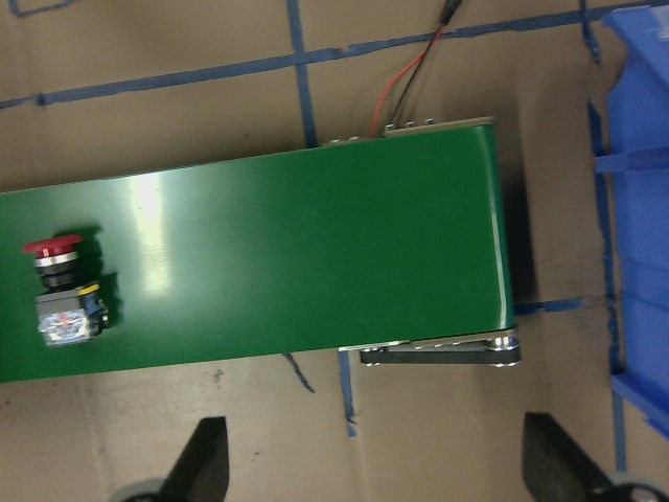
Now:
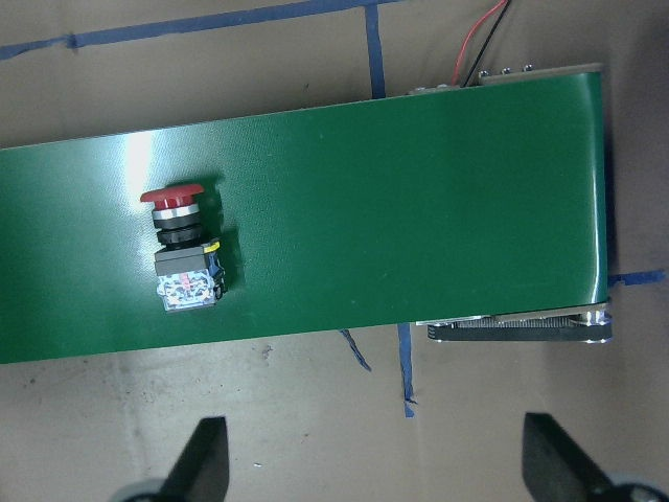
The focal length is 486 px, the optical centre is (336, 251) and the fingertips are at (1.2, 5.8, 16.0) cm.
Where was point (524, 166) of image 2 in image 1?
[427, 209]
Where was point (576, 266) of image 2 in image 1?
[480, 296]
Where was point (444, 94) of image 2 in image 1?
[353, 146]
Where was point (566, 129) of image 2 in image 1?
[463, 176]
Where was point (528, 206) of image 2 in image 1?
[433, 244]
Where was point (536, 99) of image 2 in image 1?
[435, 150]
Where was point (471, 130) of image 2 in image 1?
[378, 177]
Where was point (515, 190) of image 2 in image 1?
[421, 230]
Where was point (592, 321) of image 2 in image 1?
[500, 346]
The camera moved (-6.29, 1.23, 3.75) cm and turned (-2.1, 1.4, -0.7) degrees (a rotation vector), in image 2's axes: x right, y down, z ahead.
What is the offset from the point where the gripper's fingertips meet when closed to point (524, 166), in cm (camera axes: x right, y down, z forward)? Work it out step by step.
Match in image 1: (427, 209)
Lens distortion: small
Without the rotation = (427, 209) rotated by (2.1, -1.4, 0.7) degrees = (416, 192)
Parallax in x = 416 - 524 = -108 px
Pixels from centre = 416 - 336 = 80 px
Depth = (focal length × move right - pixels from centre × move ahead) / parallax = (486 × (-6.29) - 80 × 3.75) / (-108) = (-3056.94 - 300) / (-108) = -3356.94 / (-108) = 31.1 cm
Right of the camera = (x - centre x) × depth / focal length = (524 - 336) × 31.1 / 486 = 12.0 cm
Down from the camera = (y - centre y) × depth / focal length = (166 - 251) × 31.1 / 486 = -5.4 cm
Offset = (right, down, depth) - fingertips = (12.0, -5.4, 31.1) - (1.2, 5.8, 16.0) = (10.8, -11.2, 15.1) cm
Is that point where the fingertips would close? no
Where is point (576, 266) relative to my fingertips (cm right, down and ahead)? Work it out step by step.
Match in image 1: (480, 296)
Lens distortion: small
Without the rotation = (480, 296) rotated by (2.1, -1.4, 0.7) degrees = (466, 280)
Parallax in x = 466 - 576 = -110 px
Pixels from centre = 466 - 336 = 130 px
Depth = (focal length × move right - pixels from centre × move ahead) / parallax = (486 × (-6.29) - 130 × 3.75) / (-110) = (-3056.94 - 487.5) / (-110) = -3544.44 / (-110) = 32.2 cm
Right of the camera = (x - centre x) × depth / focal length = (576 - 336) × 32.2 / 486 = 15.9 cm
Down from the camera = (y - centre y) × depth / focal length = (266 - 251) × 32.2 / 486 = 1.0 cm
Offset = (right, down, depth) - fingertips = (15.9, 1.0, 32.2) - (1.2, 5.8, 16.0) = (14.7, -4.8, 16.2) cm
Is that point where the fingertips would close? no
